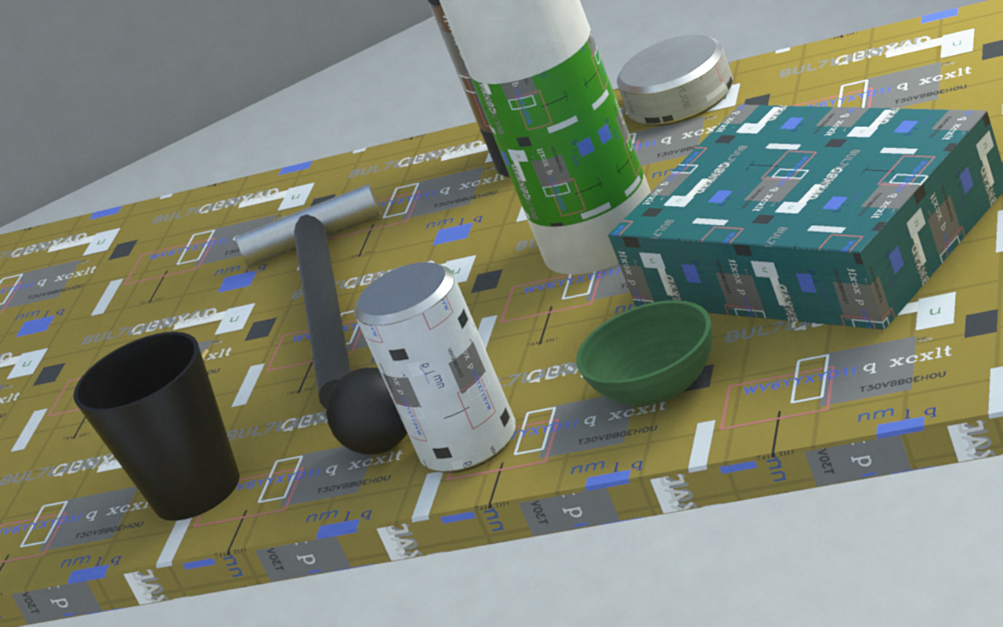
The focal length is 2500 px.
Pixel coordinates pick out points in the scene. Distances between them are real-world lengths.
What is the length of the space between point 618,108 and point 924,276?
0.870ft

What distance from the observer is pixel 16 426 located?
1847 mm

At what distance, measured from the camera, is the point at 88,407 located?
1605mm

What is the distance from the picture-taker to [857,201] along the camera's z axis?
61.64 inches

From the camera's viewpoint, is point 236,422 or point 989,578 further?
point 989,578

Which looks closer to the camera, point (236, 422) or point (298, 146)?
point (236, 422)

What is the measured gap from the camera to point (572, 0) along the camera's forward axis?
1665mm

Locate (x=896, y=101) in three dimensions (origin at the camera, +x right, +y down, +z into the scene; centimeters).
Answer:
(28.3, -15.2, 179.2)

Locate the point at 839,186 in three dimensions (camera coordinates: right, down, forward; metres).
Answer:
(0.215, -0.081, 1.590)

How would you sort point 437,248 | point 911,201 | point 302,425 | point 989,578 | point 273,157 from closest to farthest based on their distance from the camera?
point 911,201 < point 302,425 < point 437,248 < point 989,578 < point 273,157

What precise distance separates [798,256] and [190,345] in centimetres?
40.3

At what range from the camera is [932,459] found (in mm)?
1450

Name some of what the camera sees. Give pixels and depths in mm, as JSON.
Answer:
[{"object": "cup", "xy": [162, 425], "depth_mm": 1600}, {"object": "box", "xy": [812, 212], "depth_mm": 1574}]

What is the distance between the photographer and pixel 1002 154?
1.674m

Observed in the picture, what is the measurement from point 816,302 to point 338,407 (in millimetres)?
312

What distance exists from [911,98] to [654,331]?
31.8cm

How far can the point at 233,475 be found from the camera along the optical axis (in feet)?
5.432

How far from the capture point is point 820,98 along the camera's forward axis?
183.8cm
